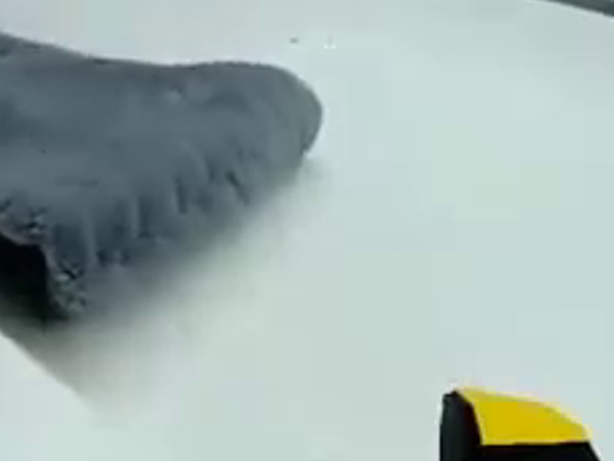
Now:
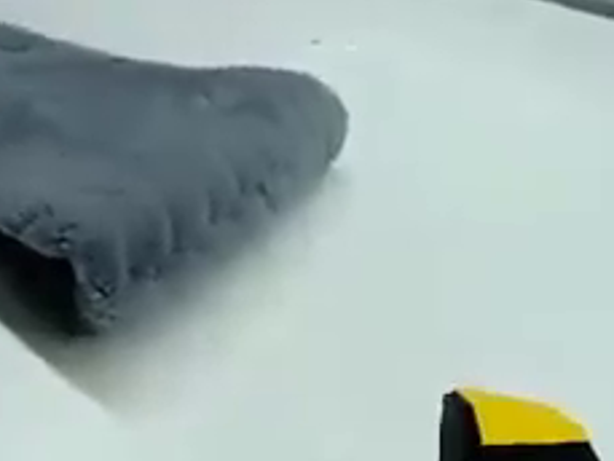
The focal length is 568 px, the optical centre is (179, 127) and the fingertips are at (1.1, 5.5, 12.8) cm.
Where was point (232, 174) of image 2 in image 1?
[202, 162]
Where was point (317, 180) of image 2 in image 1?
[291, 172]
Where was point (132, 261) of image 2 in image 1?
[100, 245]
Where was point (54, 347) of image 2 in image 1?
[31, 335]
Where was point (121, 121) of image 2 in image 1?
[97, 117]
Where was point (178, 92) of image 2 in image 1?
[152, 88]
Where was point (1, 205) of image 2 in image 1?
out of view
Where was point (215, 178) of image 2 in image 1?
[184, 164]
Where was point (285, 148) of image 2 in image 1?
[254, 136]
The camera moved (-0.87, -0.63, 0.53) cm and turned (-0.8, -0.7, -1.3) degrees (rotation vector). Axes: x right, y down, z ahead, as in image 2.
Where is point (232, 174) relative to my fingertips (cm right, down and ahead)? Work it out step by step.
Same point in image 1: (202, 162)
Lens distortion: small
Corrected for the turn = (202, 162) rotated by (0.8, 0.7, 1.3) degrees = (208, 155)
Parallax in x = 208 - 232 = -24 px
Pixels from centre = 208 - 179 = 29 px
Depth = (focal length * move right - pixels from centre * move ahead) / parallax = (568 * (-0.87) - 29 * 0.53) / (-24) = (-494.16 - 15.37) / (-24) = -509.53 / (-24) = 21.2 cm
Right of the camera = (x - centre x) * depth / focal length = (232 - 179) * 21.2 / 568 = 2.0 cm
Down from the camera = (y - centre y) * depth / focal length = (174 - 127) * 21.2 / 568 = 1.8 cm
Offset = (right, down, depth) - fingertips = (2.0, 1.8, 21.2) - (1.1, 5.5, 12.8) = (0.9, -3.7, 8.4) cm
Between the fingers? no
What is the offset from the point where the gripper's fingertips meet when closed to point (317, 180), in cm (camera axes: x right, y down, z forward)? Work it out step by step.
Same point in image 1: (291, 172)
Lens distortion: too large to triangulate
Estimated depth: about 27.3 cm
Right of the camera: about 6.8 cm
Down from the camera: about 2.6 cm
Offset = (right, down, depth) - fingertips = (6.8, 2.6, 27.3) - (1.1, 5.5, 12.8) = (5.7, -2.9, 14.5) cm
Between the fingers? no
